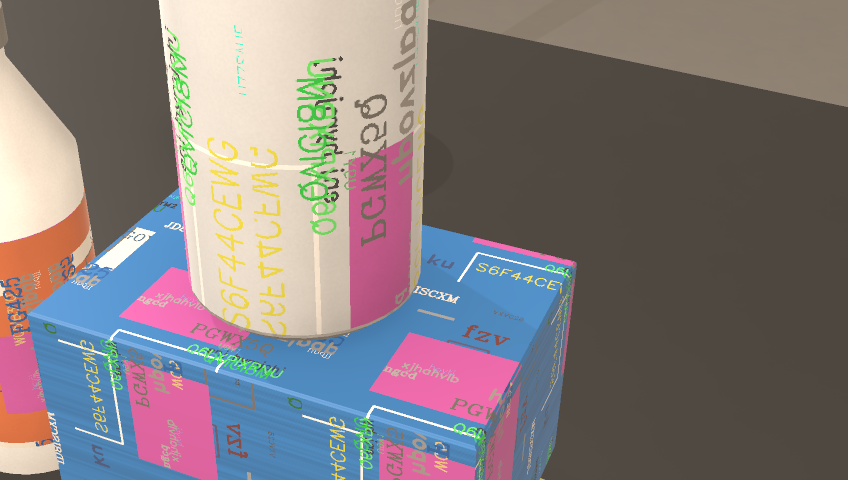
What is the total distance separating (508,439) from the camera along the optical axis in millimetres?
303

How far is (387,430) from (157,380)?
0.223 ft

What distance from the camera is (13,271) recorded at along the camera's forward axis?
1.369ft

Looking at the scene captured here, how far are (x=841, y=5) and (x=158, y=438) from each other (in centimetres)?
264.8

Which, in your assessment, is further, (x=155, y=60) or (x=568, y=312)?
(x=155, y=60)

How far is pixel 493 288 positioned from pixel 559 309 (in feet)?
0.069

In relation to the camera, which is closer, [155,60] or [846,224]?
[846,224]

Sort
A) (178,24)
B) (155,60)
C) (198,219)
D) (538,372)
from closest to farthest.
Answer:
1. (178,24)
2. (198,219)
3. (538,372)
4. (155,60)

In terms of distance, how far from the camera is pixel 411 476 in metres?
0.283

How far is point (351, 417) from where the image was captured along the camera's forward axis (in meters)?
0.281

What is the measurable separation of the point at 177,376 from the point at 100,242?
0.339m

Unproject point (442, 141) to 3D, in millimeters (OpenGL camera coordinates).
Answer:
(12, 63, -725)

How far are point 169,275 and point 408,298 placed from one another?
0.071m

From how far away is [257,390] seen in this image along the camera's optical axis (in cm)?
28.9

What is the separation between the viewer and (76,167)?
1.405 feet

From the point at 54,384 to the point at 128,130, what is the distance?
429 mm

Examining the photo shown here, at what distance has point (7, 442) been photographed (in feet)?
1.511

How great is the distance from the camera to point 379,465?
0.938ft

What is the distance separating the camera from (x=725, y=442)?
0.497 meters

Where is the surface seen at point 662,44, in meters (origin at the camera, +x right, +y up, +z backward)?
(0.516, 0.423, -2.443)

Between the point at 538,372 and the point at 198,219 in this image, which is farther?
the point at 538,372

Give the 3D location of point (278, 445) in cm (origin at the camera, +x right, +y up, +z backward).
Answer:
(-3.8, -5.4, -29.7)

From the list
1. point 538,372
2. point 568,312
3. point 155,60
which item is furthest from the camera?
point 155,60
